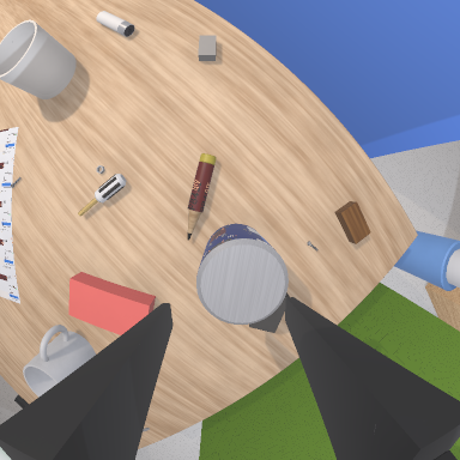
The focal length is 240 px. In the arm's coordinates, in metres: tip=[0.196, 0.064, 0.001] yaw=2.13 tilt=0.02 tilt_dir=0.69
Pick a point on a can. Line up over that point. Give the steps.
Can: at (241, 276)
Going straight down, the gripper lands at: (227, 283)
Error right in the picture: about 0.011 m
Error up in the picture: about 0.005 m
Picture right, in the arm's axes = (cos(yaw), sin(yaw)) = (cos(2.13), sin(2.13)) = (-0.531, 0.848)
Picture up, in the arm's axes = (-sin(yaw), cos(yaw)) = (-0.848, -0.531)
Move = error right * picture right + error up * picture up = 0.011 * (-0.531, 0.848) + 0.005 * (-0.848, -0.531) = (-0.010, 0.007) m
New position = tip + move = (0.196, 0.064) + (-0.010, 0.007) = (0.186, 0.071) m
Length of the move = sqrt((-0.010)^2 + 0.007^2) = 0.012 m
Already lined up (within 0.02 m)? 0.012 < 0.02, so yes
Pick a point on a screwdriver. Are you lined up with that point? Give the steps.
Screwdriver: at (106, 192)
Going straight down, the gripper lands at: (227, 283)
Error right in the picture: about -0.139 m
Error up in the picture: about 0.080 m
Picture right, in the arm's axes = (cos(yaw), sin(yaw)) = (cos(2.13), sin(2.13)) = (-0.531, 0.848)
Picture up, in the arm's axes = (-sin(yaw), cos(yaw)) = (-0.848, -0.531)
Move = error right * picture right + error up * picture up = -0.139 * (-0.531, 0.848) + 0.080 * (-0.848, -0.531) = (0.006, -0.160) m
New position = tip + move = (0.196, 0.064) + (0.006, -0.160) = (0.202, -0.096) m
Length of the move = sqrt(0.006^2 + (-0.160)^2) = 0.160 m
Lined up (within 0.02 m)? 0.160 >= 0.02, so no
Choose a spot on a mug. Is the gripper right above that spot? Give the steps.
Mug: at (56, 359)
Going straight down, the gripper lands at: (227, 283)
Error right in the picture: about -0.233 m
Error up in the picture: about -0.130 m
Picture right, in the arm's axes = (cos(yaw), sin(yaw)) = (cos(2.13), sin(2.13)) = (-0.531, 0.848)
Picture up, in the arm's axes = (-sin(yaw), cos(yaw)) = (-0.848, -0.531)
Move = error right * picture right + error up * picture up = -0.233 * (-0.531, 0.848) + (-0.130) * (-0.848, -0.531) = (0.234, -0.129) m
New position = tip + move = (0.196, 0.064) + (0.234, -0.129) = (0.430, -0.065) m
Length of the move = sqrt(0.234^2 + (-0.129)^2) = 0.267 m
Lined up (within 0.02 m)? 0.267 >= 0.02, so no
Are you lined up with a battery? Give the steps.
Battery: at (115, 23)
Going straight down, the gripper lands at: (227, 283)
Error right in the picture: about -0.137 m
Error up in the picture: about 0.326 m
Picture right, in the arm's axes = (cos(yaw), sin(yaw)) = (cos(2.13), sin(2.13)) = (-0.531, 0.848)
Picture up, in the arm's axes = (-sin(yaw), cos(yaw)) = (-0.848, -0.531)
Move = error right * picture right + error up * picture up = -0.137 * (-0.531, 0.848) + 0.326 * (-0.848, -0.531) = (-0.204, -0.289) m
New position = tip + move = (0.196, 0.064) + (-0.204, -0.289) = (-0.008, -0.225) m
Length of the move = sqrt((-0.204)^2 + (-0.289)^2) = 0.354 m
Lined up (within 0.02 m)? 0.354 >= 0.02, so no
